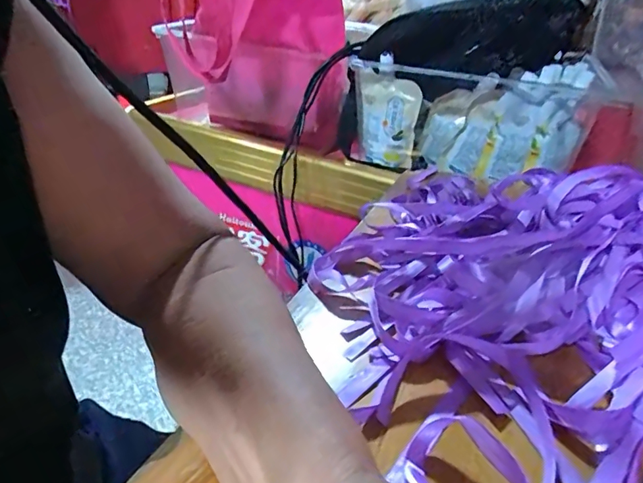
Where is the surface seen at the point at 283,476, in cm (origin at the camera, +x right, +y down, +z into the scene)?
(-1.1, 6.9, 14.2)

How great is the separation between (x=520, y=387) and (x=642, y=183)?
0.23m

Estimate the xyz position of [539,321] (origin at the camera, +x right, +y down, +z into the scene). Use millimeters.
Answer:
(128, 47, 282)

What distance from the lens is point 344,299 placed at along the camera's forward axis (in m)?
0.33

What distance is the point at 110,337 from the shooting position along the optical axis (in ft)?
0.93

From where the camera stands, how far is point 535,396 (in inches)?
9.84

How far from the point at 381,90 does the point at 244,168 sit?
0.722 ft

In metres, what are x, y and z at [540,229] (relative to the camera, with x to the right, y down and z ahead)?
(0.159, -0.008, 0.349)

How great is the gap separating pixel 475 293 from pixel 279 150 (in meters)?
0.41

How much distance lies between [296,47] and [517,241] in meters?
0.40

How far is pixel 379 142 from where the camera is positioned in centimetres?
61.6

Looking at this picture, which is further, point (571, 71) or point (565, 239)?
point (571, 71)

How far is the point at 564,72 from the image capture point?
0.54 m

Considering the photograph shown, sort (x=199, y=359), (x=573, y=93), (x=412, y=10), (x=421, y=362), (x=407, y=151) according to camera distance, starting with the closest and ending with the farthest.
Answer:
(x=199, y=359) → (x=421, y=362) → (x=573, y=93) → (x=407, y=151) → (x=412, y=10)

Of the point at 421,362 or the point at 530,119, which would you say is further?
the point at 530,119

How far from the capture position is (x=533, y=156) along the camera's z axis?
56.2 cm

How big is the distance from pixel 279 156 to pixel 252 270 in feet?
1.34

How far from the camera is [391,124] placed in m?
0.60

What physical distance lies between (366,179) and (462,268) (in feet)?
1.00

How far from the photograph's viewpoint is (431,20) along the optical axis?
80.5 centimetres

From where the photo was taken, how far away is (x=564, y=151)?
1.791ft

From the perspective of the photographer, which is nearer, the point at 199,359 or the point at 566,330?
the point at 199,359

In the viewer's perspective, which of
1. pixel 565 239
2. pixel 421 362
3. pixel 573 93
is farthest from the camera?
pixel 573 93
